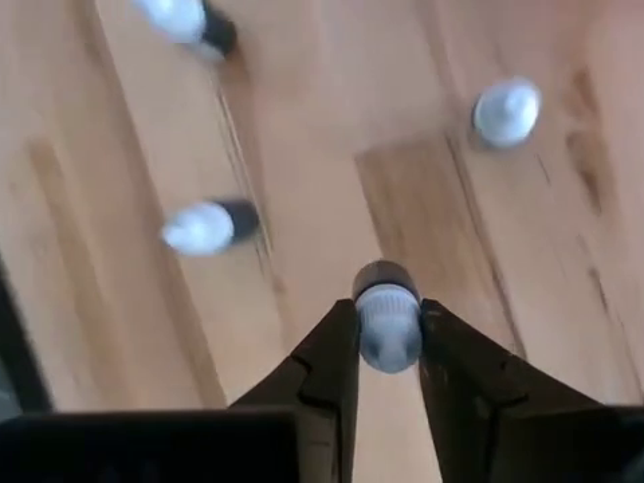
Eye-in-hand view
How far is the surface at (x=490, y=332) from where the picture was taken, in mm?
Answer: Approx. 162 millimeters.
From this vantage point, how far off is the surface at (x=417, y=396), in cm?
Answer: Approx. 17.2 centimeters.
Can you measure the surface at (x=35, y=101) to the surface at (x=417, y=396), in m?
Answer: Approx. 0.210 meters.
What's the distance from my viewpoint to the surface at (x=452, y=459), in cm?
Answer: Approx. 7.5 centimeters.
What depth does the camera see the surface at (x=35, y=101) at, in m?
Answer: Approx. 0.201 meters.
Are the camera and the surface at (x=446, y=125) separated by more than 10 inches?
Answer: Nope.
